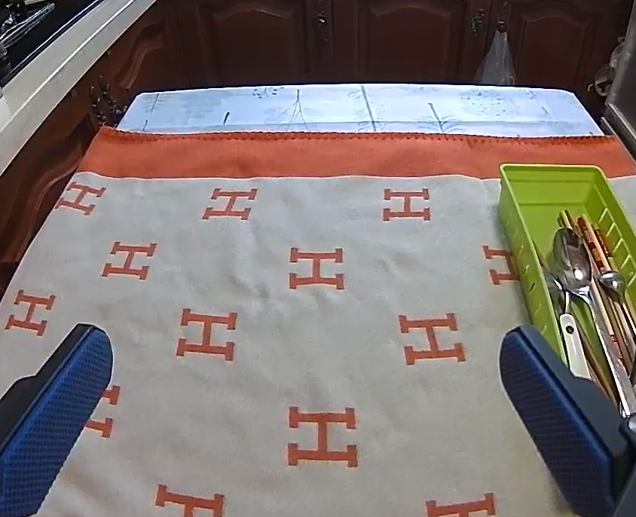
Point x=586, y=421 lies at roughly 0.08 meters from the camera.
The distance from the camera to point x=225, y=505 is 0.26 meters.
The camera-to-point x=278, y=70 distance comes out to 0.97 meters.
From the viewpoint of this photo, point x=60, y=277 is 0.38 meters away.
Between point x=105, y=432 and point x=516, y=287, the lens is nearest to point x=105, y=432.
